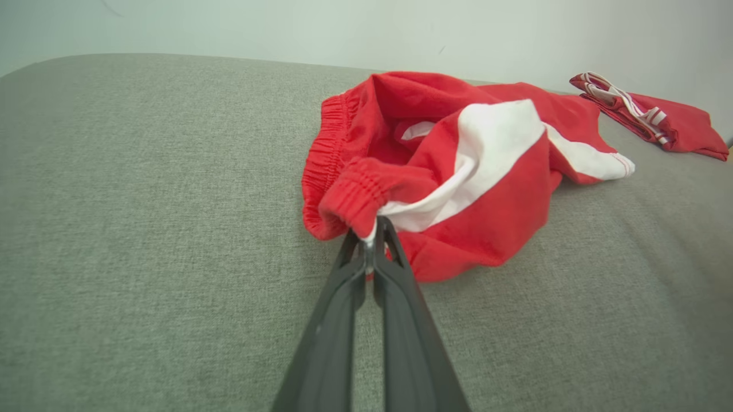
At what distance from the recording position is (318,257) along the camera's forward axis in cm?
15.7

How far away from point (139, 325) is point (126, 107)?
191 millimetres

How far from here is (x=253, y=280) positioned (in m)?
0.143

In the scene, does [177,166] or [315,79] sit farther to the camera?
[315,79]

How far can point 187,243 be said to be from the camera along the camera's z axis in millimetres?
150

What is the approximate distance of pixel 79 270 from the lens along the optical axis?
5.18 inches

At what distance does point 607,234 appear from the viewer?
0.214m

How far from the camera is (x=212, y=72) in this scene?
293 millimetres

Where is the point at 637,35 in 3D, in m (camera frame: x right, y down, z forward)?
(0.627, -0.369, 0.596)

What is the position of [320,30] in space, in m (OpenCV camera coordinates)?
(-0.074, -0.289, 0.483)

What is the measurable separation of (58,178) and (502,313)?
0.278 meters

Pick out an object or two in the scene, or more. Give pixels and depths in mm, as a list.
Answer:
- garment (457, 172): 117 mm

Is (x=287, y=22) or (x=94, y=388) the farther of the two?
(x=287, y=22)

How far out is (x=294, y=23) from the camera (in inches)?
18.39

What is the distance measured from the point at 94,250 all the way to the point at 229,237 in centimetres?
6.6

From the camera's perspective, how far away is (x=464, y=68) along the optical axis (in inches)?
22.93

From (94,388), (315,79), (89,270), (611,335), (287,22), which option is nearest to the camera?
(94,388)

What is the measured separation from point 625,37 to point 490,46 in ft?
1.123
